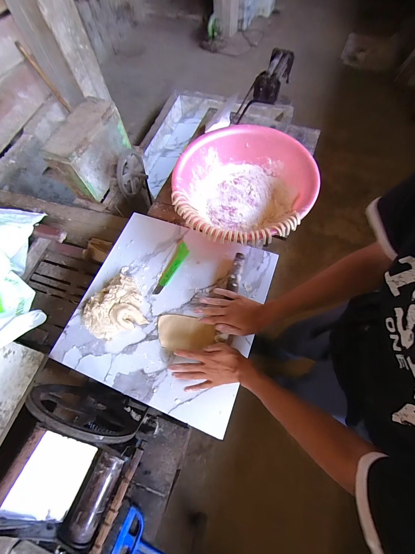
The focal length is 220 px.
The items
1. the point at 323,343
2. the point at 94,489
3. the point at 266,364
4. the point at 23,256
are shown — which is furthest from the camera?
the point at 266,364

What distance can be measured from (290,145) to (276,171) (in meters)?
0.082

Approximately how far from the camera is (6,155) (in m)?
1.256

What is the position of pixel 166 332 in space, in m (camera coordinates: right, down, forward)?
(-0.110, 0.148, 0.594)

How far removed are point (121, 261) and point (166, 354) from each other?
0.319 meters

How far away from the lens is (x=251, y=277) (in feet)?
2.113

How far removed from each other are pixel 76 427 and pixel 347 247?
181.0 cm

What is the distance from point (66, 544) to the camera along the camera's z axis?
437 mm

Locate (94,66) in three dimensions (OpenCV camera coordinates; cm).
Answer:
(-71.3, -132.5, 141.1)

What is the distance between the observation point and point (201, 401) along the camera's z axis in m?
0.535

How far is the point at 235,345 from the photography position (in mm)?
573

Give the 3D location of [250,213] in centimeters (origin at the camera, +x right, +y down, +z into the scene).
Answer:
(14.0, -20.9, 73.5)

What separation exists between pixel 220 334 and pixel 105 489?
410 mm

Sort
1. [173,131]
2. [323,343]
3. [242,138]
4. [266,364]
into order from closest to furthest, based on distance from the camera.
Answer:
[323,343] → [242,138] → [266,364] → [173,131]

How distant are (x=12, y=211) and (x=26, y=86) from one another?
3.094ft

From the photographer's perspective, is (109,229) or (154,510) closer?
(154,510)

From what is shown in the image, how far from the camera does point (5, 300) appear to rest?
2.747ft

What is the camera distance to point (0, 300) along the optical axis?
2.722 ft

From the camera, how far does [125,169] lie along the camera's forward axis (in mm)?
999

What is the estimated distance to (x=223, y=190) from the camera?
778 mm

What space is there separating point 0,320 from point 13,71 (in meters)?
1.427

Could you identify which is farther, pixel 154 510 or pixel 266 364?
pixel 266 364

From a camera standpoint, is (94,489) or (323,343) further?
(323,343)
